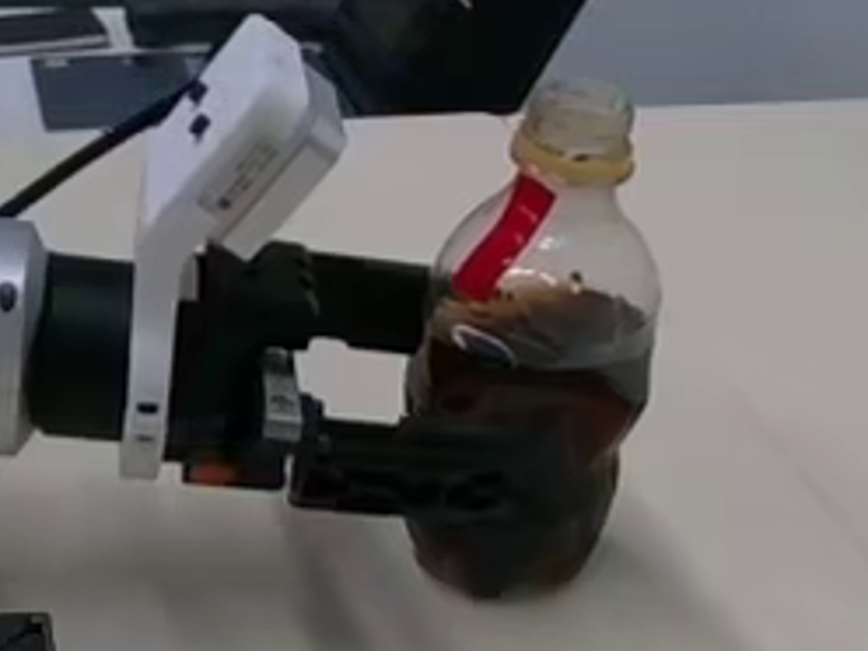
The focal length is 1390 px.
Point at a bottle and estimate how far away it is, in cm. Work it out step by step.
Position in the image: (547, 281)
Opposite edges: (469, 596), (609, 90)
Size in pixels = sqrt((609 - 469)^2 + (596 - 90)^2) = 525 px
True size: about 15.1 cm
Depth = focal length * true size / size in pixels = 1390 * 15.1 / 525 = 40.0 cm
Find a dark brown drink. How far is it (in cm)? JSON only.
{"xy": [547, 365], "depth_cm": 37.2}
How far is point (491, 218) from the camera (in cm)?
37.7
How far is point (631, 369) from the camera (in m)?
0.383
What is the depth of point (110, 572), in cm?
41.1
